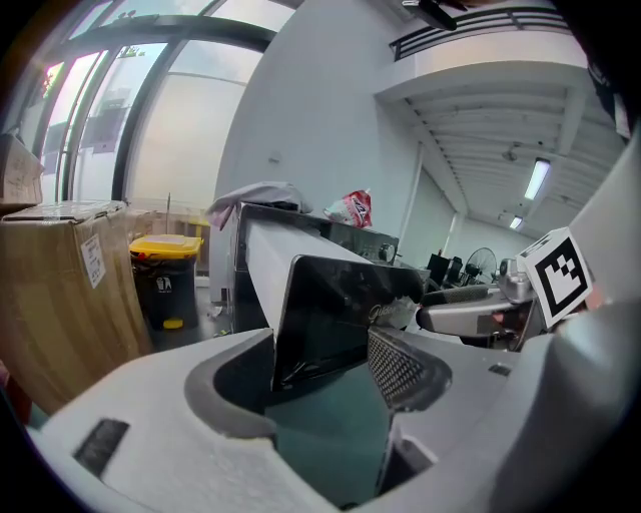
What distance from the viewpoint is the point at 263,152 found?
0.939 meters

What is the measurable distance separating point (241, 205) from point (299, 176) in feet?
3.344

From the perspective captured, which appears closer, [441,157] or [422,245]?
[441,157]

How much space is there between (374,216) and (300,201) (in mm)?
1433

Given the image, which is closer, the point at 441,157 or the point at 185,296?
the point at 185,296

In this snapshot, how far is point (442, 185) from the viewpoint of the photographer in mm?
2703

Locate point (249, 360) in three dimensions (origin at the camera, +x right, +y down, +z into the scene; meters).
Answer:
(-0.042, 0.064, 0.075)

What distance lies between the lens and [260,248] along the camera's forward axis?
193mm

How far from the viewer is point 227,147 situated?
799 millimetres

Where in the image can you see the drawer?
(330, 311)

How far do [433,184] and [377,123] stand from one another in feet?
6.897

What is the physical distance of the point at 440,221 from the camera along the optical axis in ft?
10.538

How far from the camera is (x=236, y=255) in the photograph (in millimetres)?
283

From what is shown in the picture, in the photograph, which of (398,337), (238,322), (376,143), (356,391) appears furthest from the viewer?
(376,143)

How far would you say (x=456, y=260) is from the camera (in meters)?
3.911

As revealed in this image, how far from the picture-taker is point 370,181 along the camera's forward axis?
1518mm

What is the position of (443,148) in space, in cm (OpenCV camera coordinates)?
(219.2, -187.1, 187.5)

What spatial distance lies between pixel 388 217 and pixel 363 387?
6.076 feet
